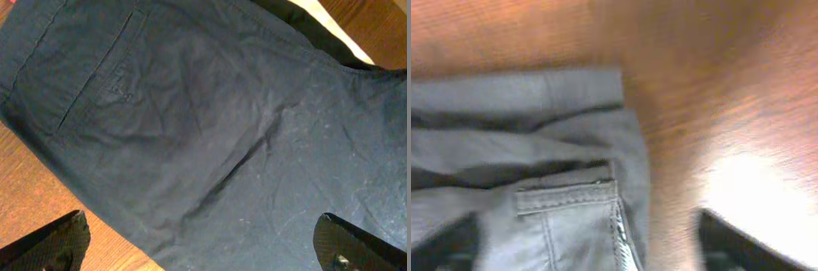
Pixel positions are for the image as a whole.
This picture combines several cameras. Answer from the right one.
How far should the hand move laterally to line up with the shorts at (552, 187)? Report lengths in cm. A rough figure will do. 2 centimeters left
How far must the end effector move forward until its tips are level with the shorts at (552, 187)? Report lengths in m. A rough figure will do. ~0.04 meters
